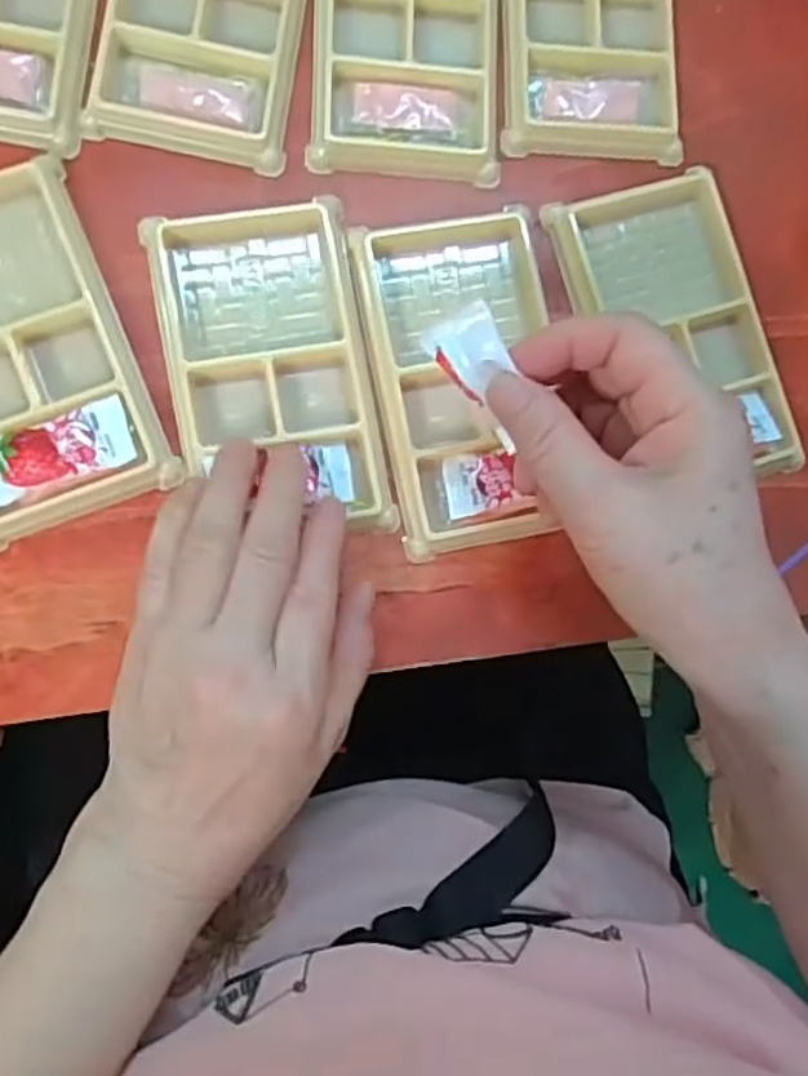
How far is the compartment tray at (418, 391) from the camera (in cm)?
34.4
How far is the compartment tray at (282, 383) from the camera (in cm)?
33.6
